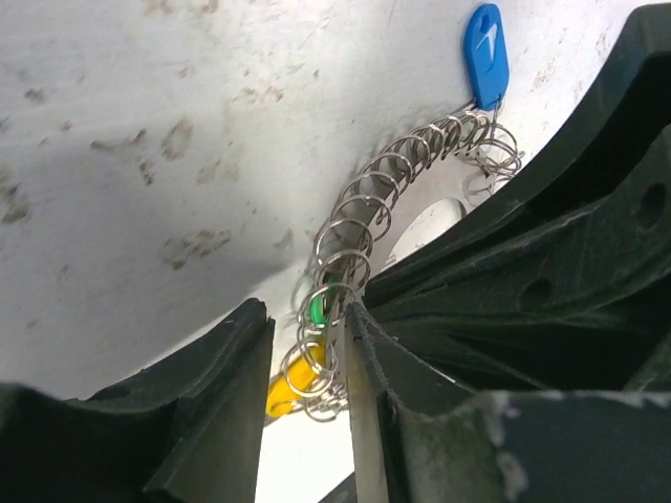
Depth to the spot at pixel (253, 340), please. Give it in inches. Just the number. 4.5
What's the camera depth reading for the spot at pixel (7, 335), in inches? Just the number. 4.1
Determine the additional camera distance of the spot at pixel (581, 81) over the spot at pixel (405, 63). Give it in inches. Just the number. 4.9
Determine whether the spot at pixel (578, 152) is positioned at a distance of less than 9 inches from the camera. Yes
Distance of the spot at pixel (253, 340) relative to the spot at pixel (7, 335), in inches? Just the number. 2.3
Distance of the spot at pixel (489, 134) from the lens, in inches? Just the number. 8.6
